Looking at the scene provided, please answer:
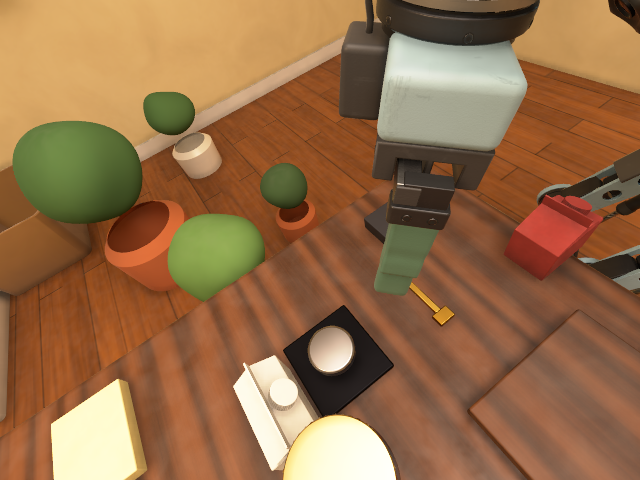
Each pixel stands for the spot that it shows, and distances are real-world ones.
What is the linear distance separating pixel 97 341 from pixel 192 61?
173.8 cm

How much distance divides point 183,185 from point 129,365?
65.57 inches

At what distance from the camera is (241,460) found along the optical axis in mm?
384

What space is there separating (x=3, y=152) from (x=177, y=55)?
1.137 metres

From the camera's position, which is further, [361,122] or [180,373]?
[361,122]

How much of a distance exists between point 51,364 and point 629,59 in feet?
10.161

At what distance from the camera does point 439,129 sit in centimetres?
12.0

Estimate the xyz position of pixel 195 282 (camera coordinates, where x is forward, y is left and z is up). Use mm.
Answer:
(868, 341, -116)

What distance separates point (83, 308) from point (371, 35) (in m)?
1.883

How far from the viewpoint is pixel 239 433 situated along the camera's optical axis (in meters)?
0.402

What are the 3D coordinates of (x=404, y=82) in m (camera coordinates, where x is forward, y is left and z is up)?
(0.109, -0.029, 0.054)

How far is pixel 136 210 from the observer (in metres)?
1.542

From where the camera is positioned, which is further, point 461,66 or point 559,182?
point 559,182

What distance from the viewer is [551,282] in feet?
1.419

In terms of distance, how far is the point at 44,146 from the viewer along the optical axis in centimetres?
97.1

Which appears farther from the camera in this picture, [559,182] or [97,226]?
[97,226]

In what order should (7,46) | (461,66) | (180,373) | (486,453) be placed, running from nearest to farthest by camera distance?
1. (461,66)
2. (486,453)
3. (180,373)
4. (7,46)

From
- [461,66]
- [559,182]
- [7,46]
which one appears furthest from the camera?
[7,46]

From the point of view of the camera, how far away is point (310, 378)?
41.6 centimetres

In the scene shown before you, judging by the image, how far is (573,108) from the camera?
5.461 feet

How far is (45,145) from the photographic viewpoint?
971 mm

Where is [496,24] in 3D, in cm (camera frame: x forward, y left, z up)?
(11.3, -6.3, 7.7)

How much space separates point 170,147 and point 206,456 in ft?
7.493
